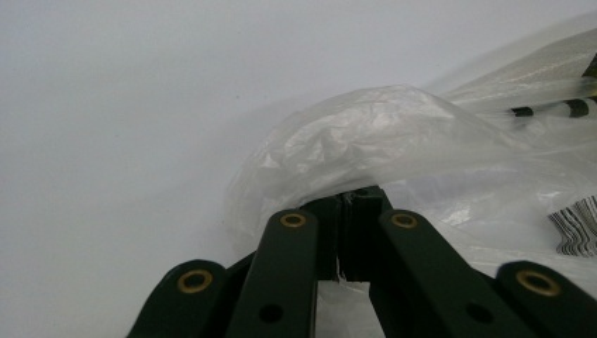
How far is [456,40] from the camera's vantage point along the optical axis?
152 millimetres

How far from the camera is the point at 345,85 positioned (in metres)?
0.135

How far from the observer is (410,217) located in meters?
0.076

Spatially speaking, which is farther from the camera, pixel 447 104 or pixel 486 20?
pixel 486 20

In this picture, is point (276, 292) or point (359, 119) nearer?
point (276, 292)

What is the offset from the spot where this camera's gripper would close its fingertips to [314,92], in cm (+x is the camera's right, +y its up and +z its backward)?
(-0.3, 3.5, -2.0)

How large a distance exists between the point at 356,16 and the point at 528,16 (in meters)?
0.096

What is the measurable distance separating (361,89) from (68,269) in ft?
0.415

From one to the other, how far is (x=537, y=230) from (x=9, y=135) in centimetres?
19.2

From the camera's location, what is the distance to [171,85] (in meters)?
0.125

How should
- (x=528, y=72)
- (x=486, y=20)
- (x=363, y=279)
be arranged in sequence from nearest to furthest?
(x=363, y=279)
(x=528, y=72)
(x=486, y=20)

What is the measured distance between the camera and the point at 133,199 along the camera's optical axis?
0.108 m

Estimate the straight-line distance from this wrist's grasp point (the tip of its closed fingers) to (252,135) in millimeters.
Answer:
32

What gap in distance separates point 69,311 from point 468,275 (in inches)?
4.38

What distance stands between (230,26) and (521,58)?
5.50 inches

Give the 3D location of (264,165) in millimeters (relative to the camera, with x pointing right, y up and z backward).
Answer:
(-11, 1, -96)

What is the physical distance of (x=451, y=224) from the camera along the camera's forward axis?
0.104 meters

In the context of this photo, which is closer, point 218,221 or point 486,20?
point 218,221

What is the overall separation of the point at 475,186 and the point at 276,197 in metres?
0.072

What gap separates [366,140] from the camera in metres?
0.103

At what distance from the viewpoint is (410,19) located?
15.4 centimetres

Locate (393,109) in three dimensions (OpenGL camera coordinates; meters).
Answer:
(0.034, 0.022, -0.110)

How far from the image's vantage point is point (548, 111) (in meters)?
0.124

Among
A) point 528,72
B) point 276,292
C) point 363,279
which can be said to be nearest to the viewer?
point 276,292

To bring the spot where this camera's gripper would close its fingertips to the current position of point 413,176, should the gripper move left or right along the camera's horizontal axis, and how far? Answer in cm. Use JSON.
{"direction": "right", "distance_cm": 2.9}

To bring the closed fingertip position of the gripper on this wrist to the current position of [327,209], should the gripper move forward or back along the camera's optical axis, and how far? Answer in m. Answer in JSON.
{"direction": "back", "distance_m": 0.026}

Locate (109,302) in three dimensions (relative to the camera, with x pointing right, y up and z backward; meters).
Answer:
(-0.060, -0.042, -0.095)
